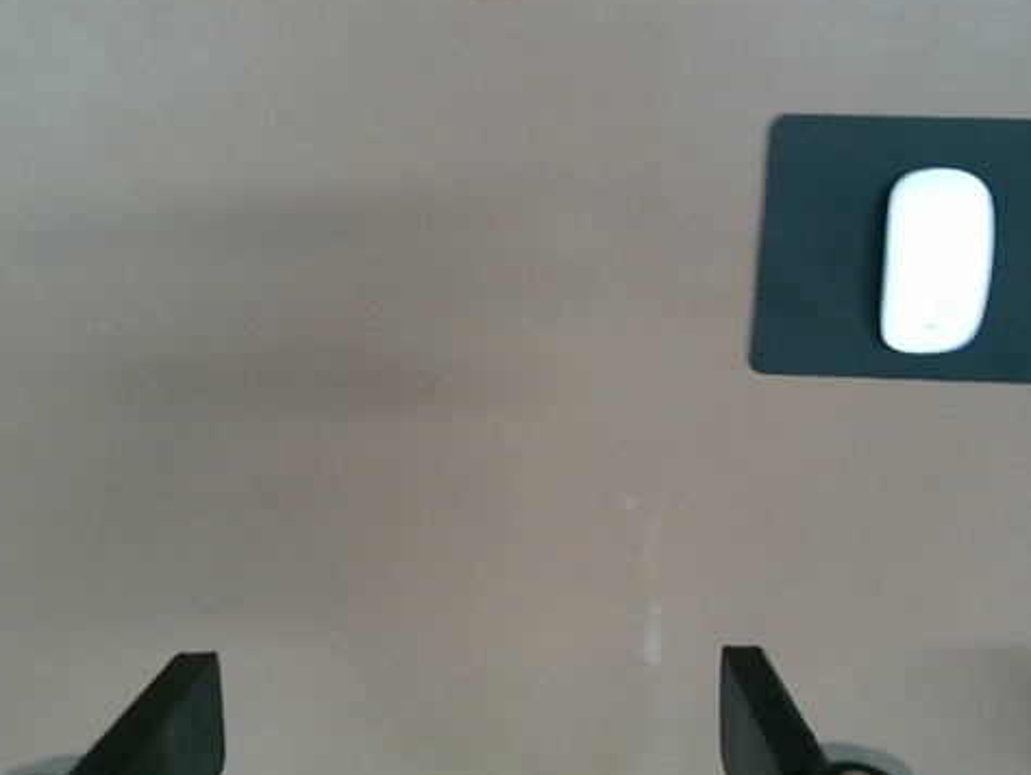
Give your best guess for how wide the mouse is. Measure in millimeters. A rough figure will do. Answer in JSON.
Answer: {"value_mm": 63}
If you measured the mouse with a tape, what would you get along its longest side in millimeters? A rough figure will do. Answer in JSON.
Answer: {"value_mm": 111}
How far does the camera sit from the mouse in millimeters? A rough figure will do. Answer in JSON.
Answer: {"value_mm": 486}
